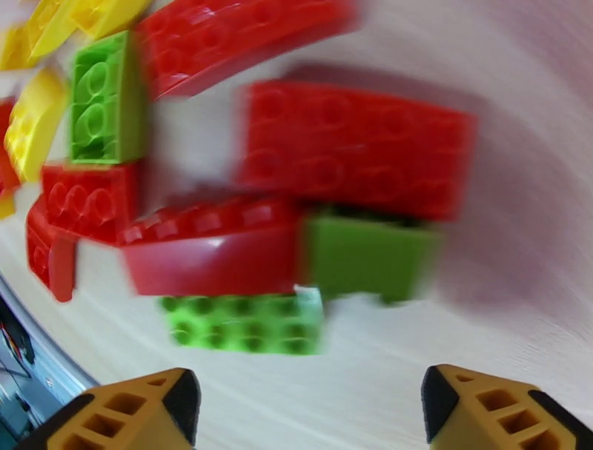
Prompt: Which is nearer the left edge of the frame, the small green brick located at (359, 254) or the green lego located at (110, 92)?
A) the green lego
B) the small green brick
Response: A) the green lego

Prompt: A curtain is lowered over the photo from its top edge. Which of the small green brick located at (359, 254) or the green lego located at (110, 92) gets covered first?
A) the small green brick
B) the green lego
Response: B) the green lego

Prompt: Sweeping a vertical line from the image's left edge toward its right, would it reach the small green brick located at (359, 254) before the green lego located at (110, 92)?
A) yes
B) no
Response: B) no

